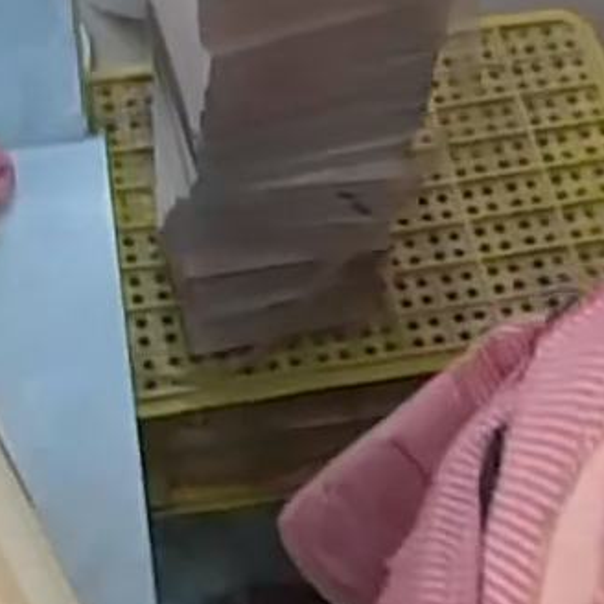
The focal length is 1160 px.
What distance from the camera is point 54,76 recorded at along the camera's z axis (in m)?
0.753

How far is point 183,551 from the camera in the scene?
1.531 m

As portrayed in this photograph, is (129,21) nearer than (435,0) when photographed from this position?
No

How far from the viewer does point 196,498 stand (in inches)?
51.10

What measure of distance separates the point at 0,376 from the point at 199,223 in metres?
0.283

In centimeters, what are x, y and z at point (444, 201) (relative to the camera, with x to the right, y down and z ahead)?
(14.5, -10.3, 120.7)

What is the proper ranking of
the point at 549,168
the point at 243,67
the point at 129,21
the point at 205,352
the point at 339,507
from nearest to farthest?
the point at 339,507 < the point at 243,67 < the point at 205,352 < the point at 549,168 < the point at 129,21

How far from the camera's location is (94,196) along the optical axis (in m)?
0.718

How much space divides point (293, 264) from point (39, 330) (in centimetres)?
33.9

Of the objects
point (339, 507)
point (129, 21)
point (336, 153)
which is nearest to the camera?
point (339, 507)

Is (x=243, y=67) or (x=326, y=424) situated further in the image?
(x=326, y=424)

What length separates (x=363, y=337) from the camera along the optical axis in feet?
3.679

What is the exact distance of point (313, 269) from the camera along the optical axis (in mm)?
1005

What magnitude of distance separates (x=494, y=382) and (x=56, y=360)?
267 millimetres

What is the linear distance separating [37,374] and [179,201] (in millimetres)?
250

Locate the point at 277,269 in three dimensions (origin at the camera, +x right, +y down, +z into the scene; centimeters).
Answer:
(-2.2, -2.7, 98.5)

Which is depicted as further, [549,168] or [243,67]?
[549,168]

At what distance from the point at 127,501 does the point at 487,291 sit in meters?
0.605

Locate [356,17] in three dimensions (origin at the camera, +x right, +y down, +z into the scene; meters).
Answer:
(0.033, -0.179, 0.735)

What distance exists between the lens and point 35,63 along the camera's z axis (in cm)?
75.5

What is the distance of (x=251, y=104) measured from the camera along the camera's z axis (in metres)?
0.784

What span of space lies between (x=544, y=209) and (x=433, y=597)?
2.680 ft

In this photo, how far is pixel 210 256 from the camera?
3.076ft
